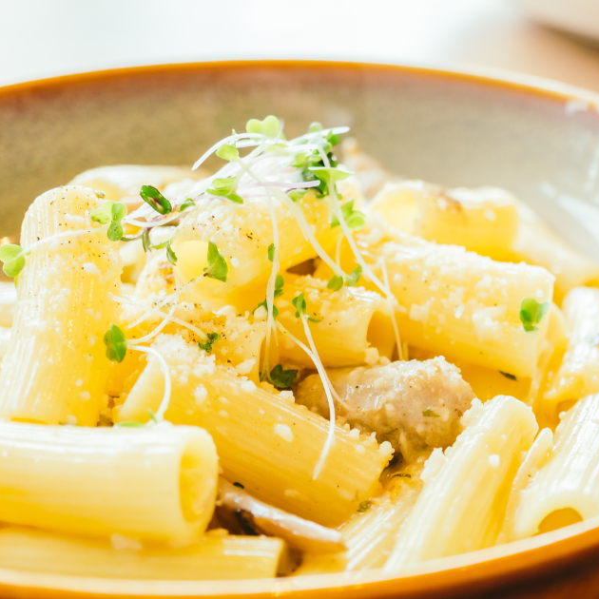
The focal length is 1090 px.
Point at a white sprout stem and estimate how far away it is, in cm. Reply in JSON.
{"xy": [324, 388], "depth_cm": 19.1}
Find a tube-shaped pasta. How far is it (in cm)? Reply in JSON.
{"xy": [135, 557], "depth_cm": 15.8}
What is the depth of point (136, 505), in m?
0.157
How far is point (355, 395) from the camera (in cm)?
19.4
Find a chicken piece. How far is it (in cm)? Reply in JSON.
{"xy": [397, 401], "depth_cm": 19.0}
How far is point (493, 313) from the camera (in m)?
0.202
